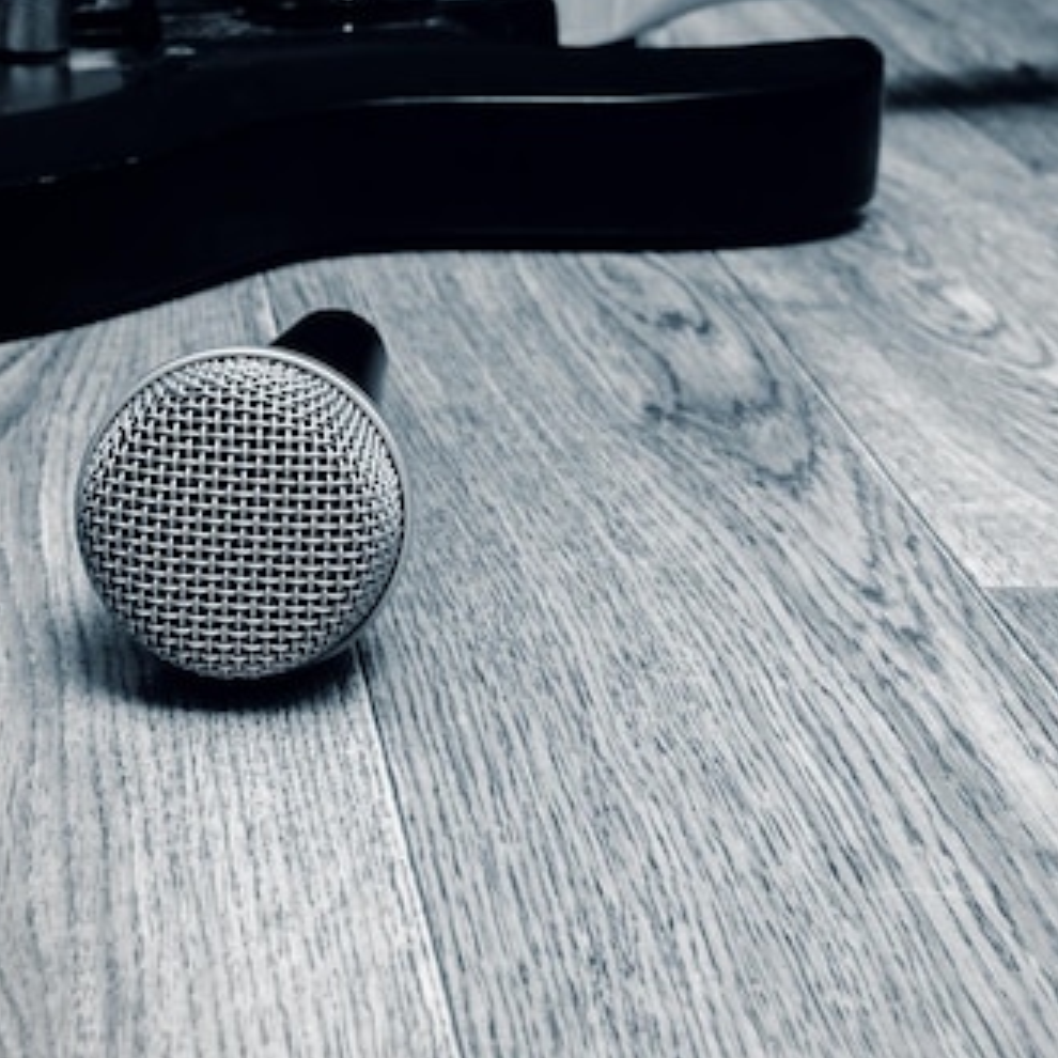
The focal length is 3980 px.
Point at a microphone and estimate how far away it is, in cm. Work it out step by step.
Location: (248, 501)
Edges: (161, 658), (357, 315)
Apparent size = √((357 − 161)² + (658 − 315)²) = 395 px
True size ≈ 6.2 cm
Depth = focal length × true size ÷ apparent size = 3980 × 6.2 ÷ 395 = 62.5 cm
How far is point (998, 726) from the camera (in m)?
0.662
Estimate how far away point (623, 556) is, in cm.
72.0
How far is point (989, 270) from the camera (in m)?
0.900
